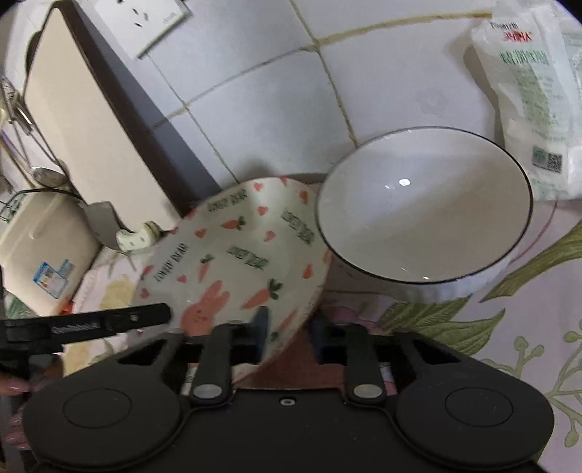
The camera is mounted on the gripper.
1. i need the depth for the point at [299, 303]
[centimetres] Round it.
That's 17 centimetres.
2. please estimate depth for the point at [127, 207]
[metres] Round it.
It's roughly 0.34 metres from the lens.
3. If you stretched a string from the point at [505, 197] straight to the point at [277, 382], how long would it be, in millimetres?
It's about 169 millimetres.
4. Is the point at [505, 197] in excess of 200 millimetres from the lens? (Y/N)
N.
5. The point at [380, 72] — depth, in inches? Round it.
Estimated at 6 inches.
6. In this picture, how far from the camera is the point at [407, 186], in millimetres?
Depth: 161 millimetres.
